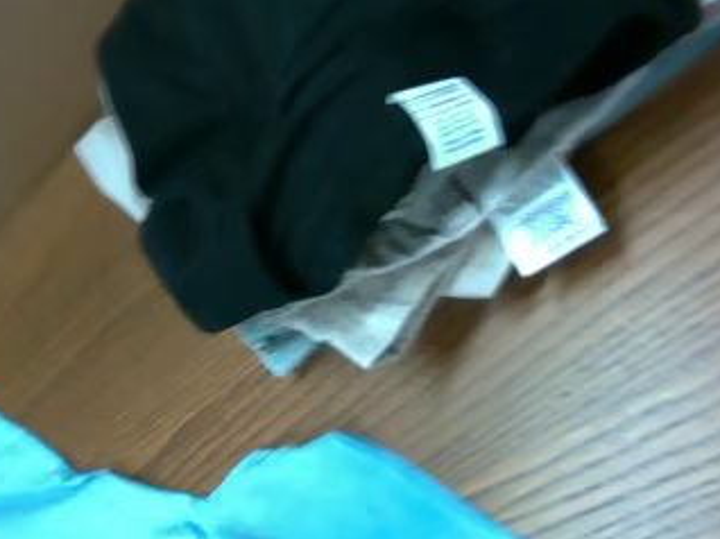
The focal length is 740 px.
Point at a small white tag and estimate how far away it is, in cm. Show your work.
Position in the image: (447, 105)
Edges: (433, 81), (463, 160)
Span in the image = sqrt((463 - 433)^2 + (160 - 81)^2) = 85 px
True span ≈ 2.9 cm
Distance = focal length * true span / span in the image = 740 * 2.9 / 85 = 25.2 cm
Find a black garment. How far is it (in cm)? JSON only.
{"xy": [256, 64], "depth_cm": 32.9}
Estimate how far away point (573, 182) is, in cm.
29.6
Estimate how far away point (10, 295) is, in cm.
58.5
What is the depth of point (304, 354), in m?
0.395
